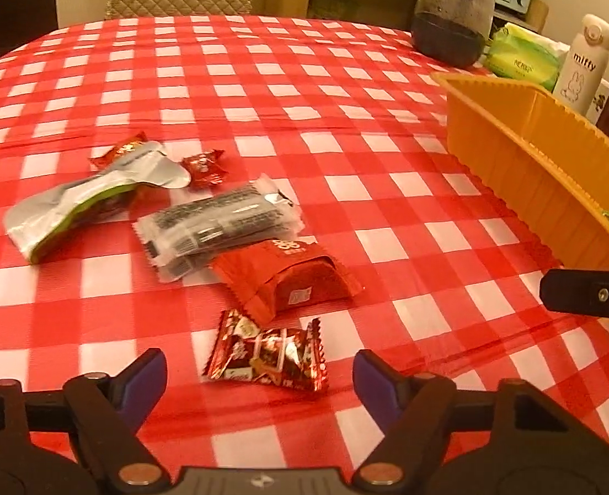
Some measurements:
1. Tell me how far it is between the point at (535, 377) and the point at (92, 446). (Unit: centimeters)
Looks like 22.4 cm.
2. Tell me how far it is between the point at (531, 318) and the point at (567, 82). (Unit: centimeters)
Looks like 48.7 cm.
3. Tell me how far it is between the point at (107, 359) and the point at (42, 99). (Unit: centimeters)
Looks like 29.5 cm.
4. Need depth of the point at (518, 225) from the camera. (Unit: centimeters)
30.2 cm.
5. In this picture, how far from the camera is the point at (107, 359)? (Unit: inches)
The depth is 6.6 in.
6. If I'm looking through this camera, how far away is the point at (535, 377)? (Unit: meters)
About 0.201 m.
